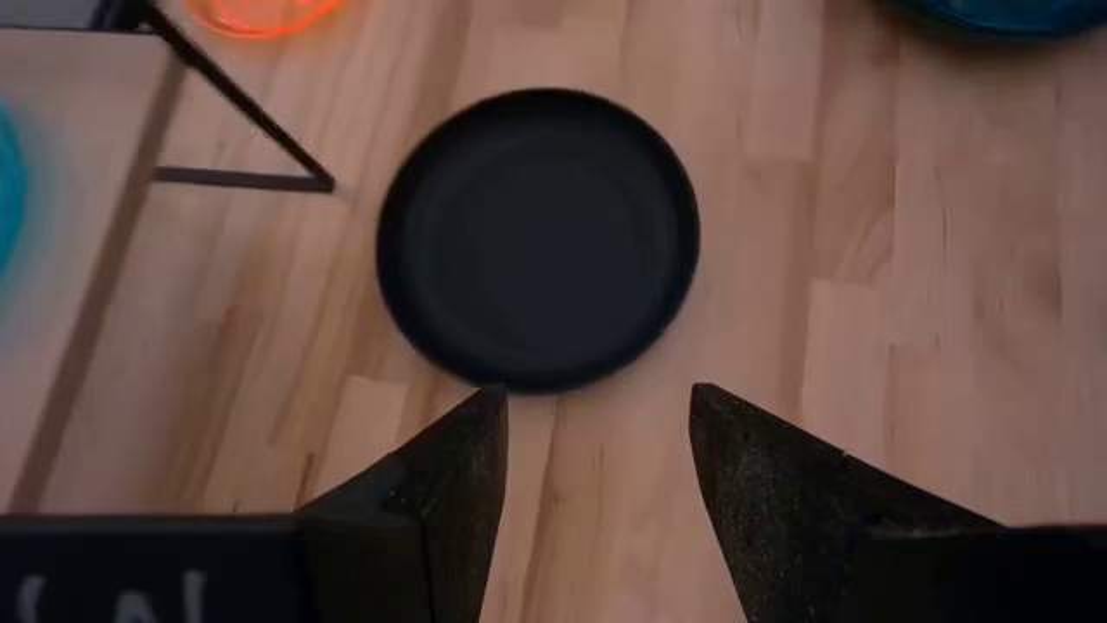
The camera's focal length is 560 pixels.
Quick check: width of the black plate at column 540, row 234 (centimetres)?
19.4 cm
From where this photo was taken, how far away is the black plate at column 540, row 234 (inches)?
14.0 in
